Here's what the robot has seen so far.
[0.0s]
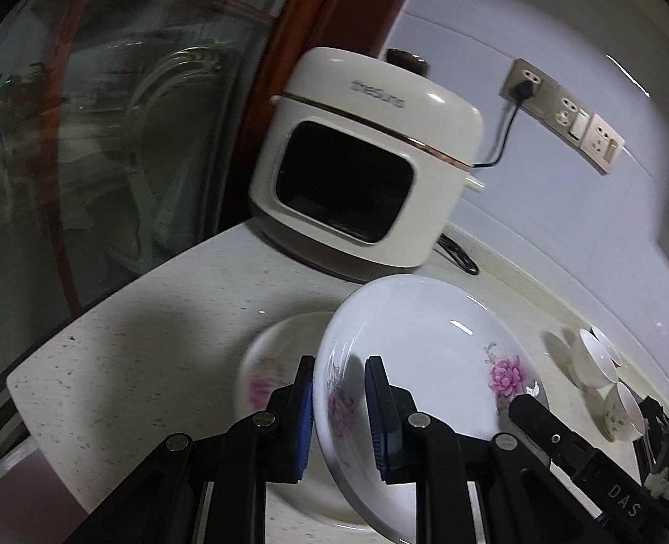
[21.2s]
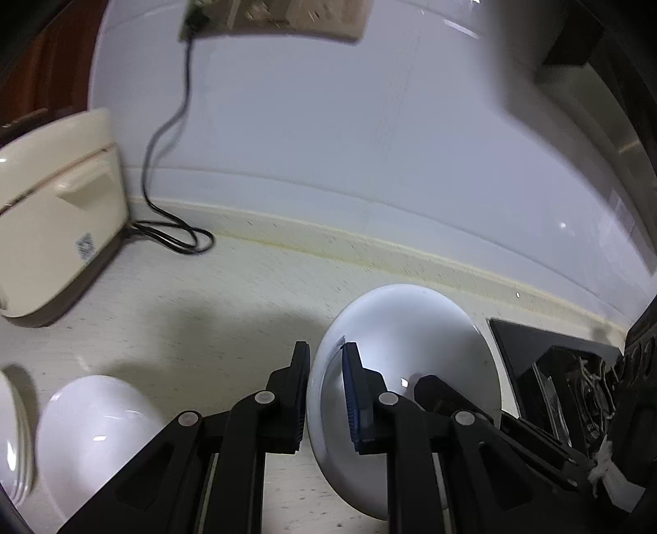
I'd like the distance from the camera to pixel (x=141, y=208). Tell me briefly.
Along the camera's viewing axis, pixel (x=141, y=208) is 13.2 inches out.
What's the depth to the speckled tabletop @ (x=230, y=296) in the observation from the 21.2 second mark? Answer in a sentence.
The speckled tabletop @ (x=230, y=296) in the observation from the 21.2 second mark sits 11.0 inches from the camera.
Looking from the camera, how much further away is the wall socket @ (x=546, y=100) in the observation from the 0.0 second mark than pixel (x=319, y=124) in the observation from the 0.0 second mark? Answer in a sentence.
From the camera, the wall socket @ (x=546, y=100) in the observation from the 0.0 second mark is more distant than pixel (x=319, y=124) in the observation from the 0.0 second mark by 4.8 inches.
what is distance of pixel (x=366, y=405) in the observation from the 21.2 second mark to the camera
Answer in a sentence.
Pixel (x=366, y=405) in the observation from the 21.2 second mark sits 2.9 inches from the camera.
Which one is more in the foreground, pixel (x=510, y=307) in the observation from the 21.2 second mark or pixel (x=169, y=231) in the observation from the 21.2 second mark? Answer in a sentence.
Looking at pixel (x=510, y=307) in the observation from the 21.2 second mark and pixel (x=169, y=231) in the observation from the 21.2 second mark, what sits nearer the lens is pixel (x=169, y=231) in the observation from the 21.2 second mark.
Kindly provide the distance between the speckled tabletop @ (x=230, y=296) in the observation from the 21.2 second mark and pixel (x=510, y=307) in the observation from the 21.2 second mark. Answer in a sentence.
The distance separating the speckled tabletop @ (x=230, y=296) in the observation from the 21.2 second mark and pixel (x=510, y=307) in the observation from the 21.2 second mark is roughly 18.9 inches.
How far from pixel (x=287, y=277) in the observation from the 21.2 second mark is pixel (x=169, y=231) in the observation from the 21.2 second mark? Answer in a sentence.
Going straight from pixel (x=169, y=231) in the observation from the 21.2 second mark to pixel (x=287, y=277) in the observation from the 21.2 second mark covers 8.2 inches.
